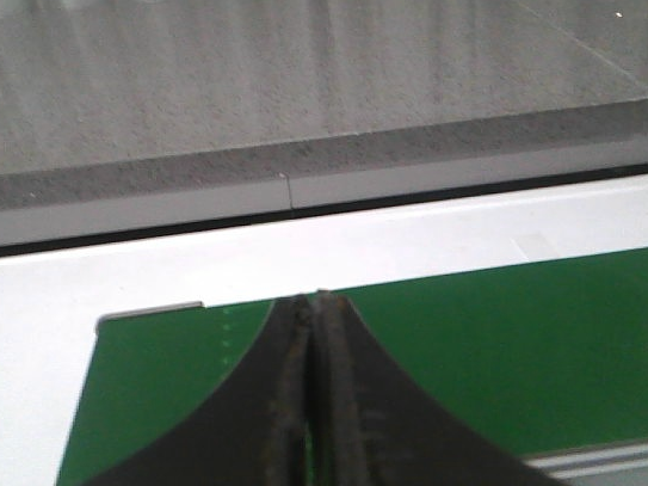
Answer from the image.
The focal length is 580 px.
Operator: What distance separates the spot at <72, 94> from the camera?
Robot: 720 mm
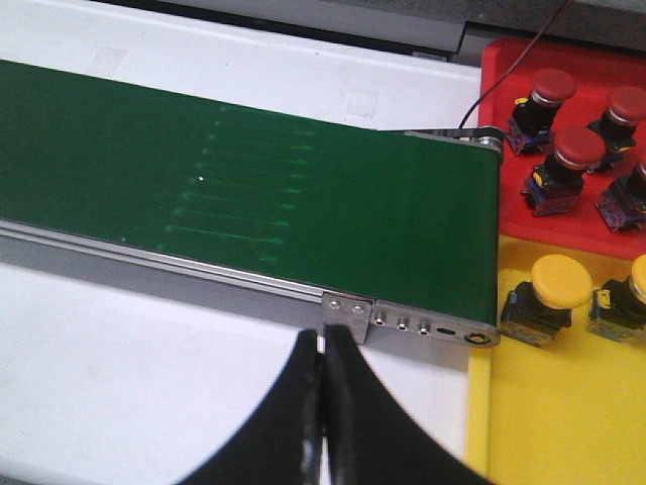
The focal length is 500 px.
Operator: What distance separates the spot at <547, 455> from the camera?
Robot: 331 mm
